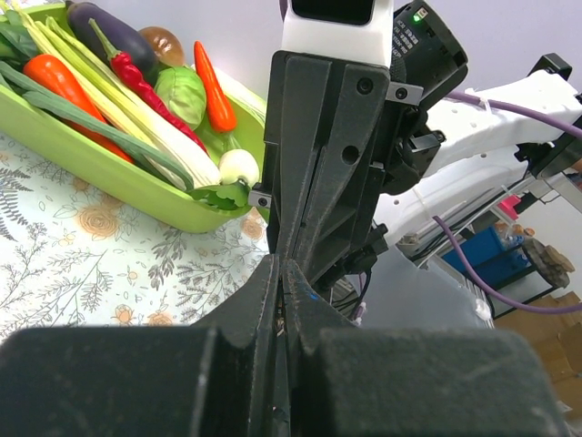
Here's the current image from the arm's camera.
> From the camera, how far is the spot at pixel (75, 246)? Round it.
Approx. 37 cm.
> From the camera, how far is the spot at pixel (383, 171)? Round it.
Approx. 20 cm.
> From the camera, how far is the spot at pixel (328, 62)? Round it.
Approx. 17 cm.
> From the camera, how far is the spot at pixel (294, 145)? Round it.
Approx. 17 cm.
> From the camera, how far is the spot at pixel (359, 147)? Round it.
Approx. 17 cm.
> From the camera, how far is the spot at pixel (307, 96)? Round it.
Approx. 17 cm.
